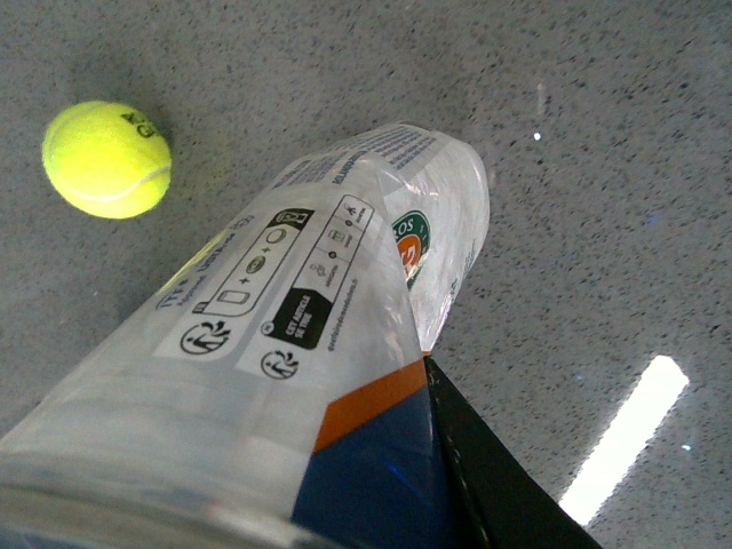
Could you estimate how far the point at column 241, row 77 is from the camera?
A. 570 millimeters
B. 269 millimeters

B.

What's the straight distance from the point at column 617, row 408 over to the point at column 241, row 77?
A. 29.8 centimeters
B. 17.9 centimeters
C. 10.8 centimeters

A.

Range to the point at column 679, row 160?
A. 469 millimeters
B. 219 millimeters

B.

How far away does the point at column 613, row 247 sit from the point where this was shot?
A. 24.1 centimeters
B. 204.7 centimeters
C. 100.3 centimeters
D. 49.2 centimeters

A.

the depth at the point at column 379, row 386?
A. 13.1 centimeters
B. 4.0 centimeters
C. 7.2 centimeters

C.

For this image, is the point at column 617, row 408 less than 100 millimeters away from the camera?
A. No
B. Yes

A.

